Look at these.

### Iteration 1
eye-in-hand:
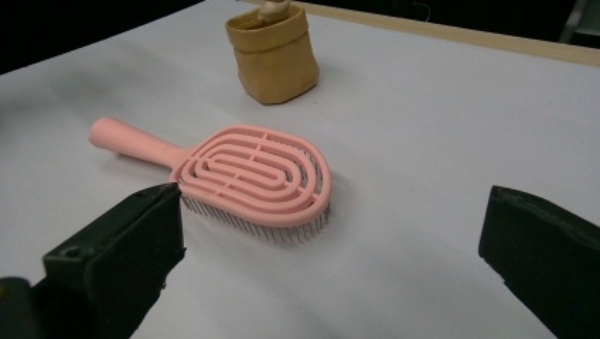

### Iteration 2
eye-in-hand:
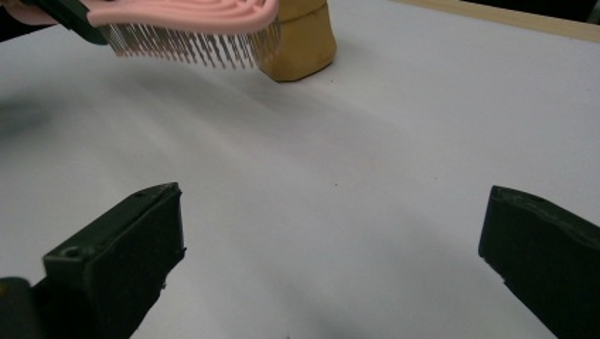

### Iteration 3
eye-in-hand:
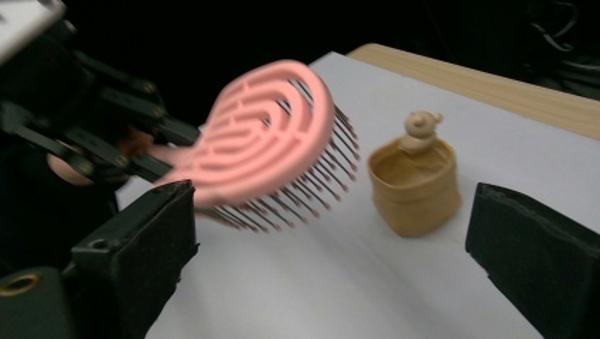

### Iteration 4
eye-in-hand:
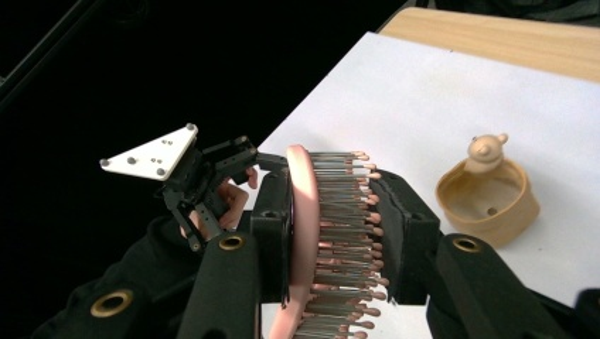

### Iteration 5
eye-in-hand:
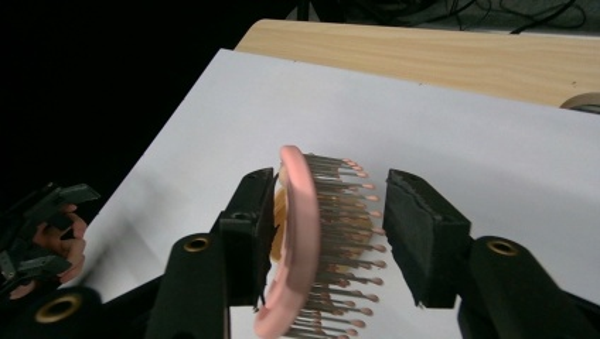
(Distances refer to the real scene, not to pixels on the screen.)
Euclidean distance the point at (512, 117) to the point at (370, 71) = 7 inches
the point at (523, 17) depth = 42 inches
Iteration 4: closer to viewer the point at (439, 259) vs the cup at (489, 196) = the point at (439, 259)
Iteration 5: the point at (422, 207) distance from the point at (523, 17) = 54 inches
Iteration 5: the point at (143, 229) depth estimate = 18 inches
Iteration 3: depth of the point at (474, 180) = 13 inches
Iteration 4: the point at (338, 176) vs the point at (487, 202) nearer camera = the point at (338, 176)
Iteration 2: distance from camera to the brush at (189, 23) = 6 inches
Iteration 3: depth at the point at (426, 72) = 22 inches
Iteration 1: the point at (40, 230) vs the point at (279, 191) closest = the point at (279, 191)
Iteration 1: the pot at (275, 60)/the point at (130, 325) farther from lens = the pot at (275, 60)
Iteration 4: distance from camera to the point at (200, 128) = 45 inches
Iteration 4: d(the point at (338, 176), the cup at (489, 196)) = 12 inches
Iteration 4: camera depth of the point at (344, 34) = 52 inches
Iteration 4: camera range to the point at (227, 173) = 13 inches
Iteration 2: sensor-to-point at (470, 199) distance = 7 inches
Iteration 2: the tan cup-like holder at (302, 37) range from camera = 11 inches
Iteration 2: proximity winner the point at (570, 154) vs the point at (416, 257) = the point at (416, 257)
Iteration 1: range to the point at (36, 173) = 11 inches
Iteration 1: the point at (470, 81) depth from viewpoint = 12 inches
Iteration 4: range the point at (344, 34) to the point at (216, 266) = 55 inches
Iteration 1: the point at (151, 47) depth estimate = 19 inches
